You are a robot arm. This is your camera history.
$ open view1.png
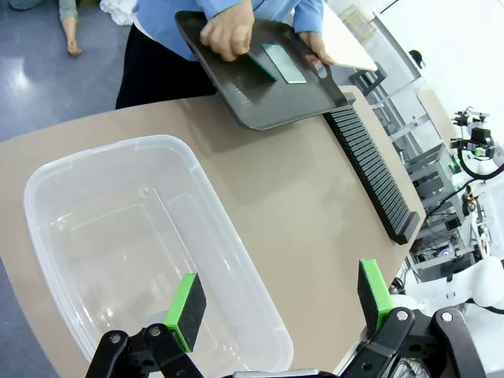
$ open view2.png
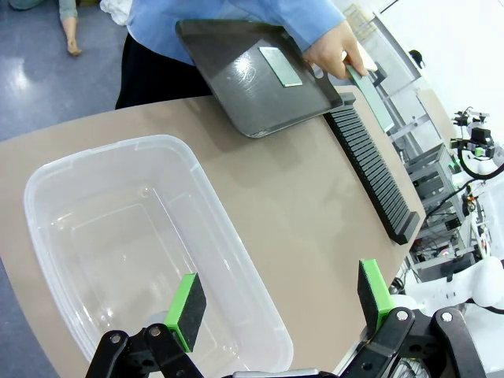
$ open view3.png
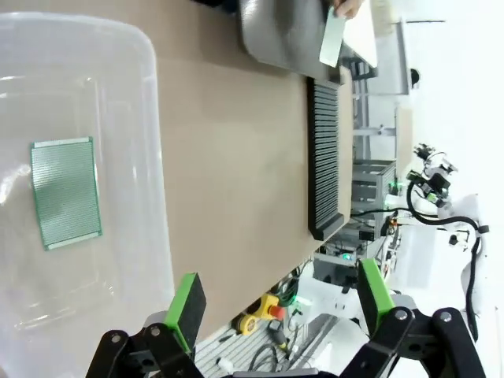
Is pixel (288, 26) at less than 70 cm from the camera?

yes

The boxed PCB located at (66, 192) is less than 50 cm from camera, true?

yes

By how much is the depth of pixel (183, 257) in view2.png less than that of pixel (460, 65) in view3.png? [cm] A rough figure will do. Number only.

249

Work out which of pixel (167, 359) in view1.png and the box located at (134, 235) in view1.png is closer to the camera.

pixel (167, 359) in view1.png

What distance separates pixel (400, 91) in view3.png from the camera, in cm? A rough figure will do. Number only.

330

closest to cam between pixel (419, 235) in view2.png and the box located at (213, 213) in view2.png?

box located at (213, 213) in view2.png

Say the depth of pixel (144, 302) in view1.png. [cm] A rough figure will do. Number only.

34

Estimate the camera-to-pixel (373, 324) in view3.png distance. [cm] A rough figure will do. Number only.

10

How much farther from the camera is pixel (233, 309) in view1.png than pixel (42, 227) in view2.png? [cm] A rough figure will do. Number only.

9

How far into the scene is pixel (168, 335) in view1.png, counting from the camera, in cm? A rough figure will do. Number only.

9

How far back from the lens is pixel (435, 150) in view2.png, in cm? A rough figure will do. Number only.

276

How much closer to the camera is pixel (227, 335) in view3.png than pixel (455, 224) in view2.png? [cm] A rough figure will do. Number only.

139

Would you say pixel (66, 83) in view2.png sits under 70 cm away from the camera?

no

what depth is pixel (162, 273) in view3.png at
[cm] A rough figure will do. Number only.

30

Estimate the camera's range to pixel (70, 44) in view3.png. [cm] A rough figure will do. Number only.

22

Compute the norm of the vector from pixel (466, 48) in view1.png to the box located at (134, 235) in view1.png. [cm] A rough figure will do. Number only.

436

